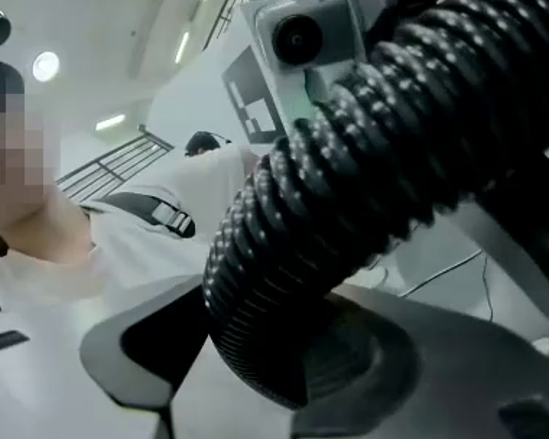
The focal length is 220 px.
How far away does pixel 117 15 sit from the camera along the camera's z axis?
2795 millimetres

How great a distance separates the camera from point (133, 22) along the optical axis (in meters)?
3.331

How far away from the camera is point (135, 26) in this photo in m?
3.485

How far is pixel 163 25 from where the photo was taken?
14.013ft

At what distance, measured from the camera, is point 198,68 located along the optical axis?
317.3 cm

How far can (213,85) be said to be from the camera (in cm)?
335.0
